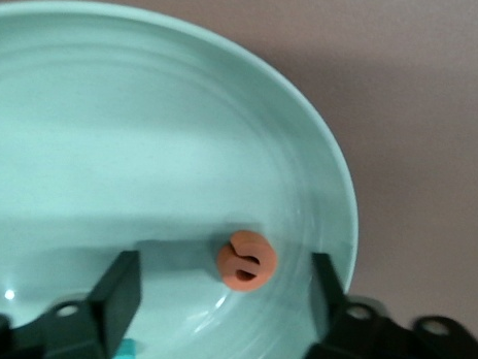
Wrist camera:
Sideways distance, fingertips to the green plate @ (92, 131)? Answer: Roughly 2 in to the left for the green plate @ (92, 131).
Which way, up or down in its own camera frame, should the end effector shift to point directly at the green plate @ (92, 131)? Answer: Needs to go up.
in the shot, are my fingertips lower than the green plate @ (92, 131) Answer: Yes.
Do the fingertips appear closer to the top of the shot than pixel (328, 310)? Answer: Yes.
